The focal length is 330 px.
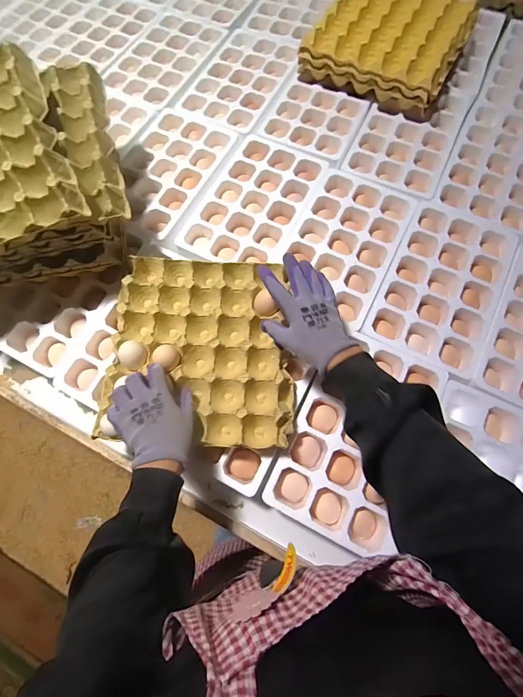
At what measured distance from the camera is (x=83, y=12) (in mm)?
855

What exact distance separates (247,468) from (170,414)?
0.162 meters

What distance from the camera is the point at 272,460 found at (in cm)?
47.7

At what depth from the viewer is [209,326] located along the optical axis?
54.4 centimetres

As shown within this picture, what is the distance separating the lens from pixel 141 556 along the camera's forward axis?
1.030ft

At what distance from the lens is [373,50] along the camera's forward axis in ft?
2.204

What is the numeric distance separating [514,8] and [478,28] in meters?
1.664

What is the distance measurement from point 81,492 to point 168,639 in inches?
47.94

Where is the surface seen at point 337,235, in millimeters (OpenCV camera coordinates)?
(147, -219, 635)

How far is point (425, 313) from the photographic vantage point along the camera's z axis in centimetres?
59.2

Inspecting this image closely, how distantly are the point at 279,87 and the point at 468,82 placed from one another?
1.486 ft

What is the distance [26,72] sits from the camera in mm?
490

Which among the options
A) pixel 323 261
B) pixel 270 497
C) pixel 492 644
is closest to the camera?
pixel 492 644

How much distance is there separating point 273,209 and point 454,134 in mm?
446

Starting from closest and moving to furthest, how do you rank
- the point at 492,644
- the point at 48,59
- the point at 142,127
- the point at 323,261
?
the point at 492,644 → the point at 323,261 → the point at 142,127 → the point at 48,59

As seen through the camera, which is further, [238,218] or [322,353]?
[238,218]

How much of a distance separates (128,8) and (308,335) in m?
1.082

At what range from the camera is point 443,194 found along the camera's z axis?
658mm

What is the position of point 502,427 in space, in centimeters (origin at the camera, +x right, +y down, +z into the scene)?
(37.7, 12.3, 51.0)

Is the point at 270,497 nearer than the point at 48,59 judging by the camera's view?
Yes

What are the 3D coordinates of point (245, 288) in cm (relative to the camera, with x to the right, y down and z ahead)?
(-2.6, -9.6, 52.7)

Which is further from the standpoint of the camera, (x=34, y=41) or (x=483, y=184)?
(x=34, y=41)

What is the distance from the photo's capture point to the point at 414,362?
52.3cm
